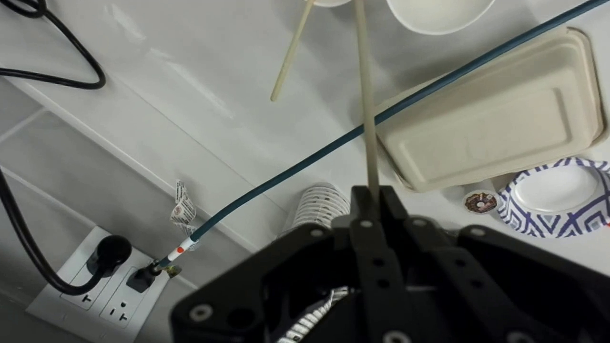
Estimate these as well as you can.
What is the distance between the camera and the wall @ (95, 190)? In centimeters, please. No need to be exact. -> 46 centimeters.
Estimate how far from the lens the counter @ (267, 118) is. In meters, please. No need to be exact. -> 0.53 meters.
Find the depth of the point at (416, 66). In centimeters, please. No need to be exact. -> 42 centimeters.
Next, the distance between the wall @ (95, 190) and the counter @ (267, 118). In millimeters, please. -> 252 millimeters.
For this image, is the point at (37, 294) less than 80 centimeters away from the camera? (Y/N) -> Y.
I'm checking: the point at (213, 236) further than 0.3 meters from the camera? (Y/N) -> Y.
